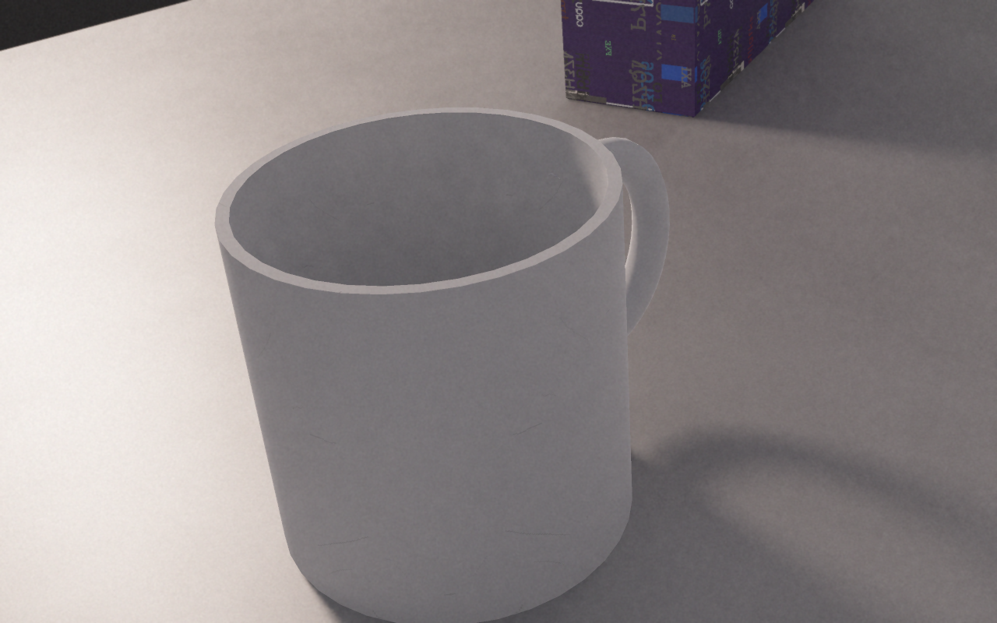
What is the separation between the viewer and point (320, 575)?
288 millimetres

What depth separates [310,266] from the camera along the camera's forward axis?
1.017 ft

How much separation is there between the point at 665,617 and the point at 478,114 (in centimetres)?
12.5

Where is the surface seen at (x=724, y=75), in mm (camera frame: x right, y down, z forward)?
(94, -98, 520)

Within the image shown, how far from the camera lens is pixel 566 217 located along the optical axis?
0.992 feet

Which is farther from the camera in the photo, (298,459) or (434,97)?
(434,97)

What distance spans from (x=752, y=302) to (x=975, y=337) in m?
0.064

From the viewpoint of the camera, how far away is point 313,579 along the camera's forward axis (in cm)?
29.2

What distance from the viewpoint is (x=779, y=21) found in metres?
0.566

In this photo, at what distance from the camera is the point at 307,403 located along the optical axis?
0.256 m

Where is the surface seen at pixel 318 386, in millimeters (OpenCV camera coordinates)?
(-36, 15, 251)

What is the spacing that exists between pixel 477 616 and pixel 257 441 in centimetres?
9.4

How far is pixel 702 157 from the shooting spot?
470mm

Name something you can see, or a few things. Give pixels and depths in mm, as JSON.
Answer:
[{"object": "mug", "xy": [451, 383], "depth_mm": 245}]

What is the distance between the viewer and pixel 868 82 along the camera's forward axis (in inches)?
20.39

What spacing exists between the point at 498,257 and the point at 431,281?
2.0 cm

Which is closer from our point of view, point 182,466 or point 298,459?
point 298,459

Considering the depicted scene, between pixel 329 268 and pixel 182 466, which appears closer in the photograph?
pixel 329 268
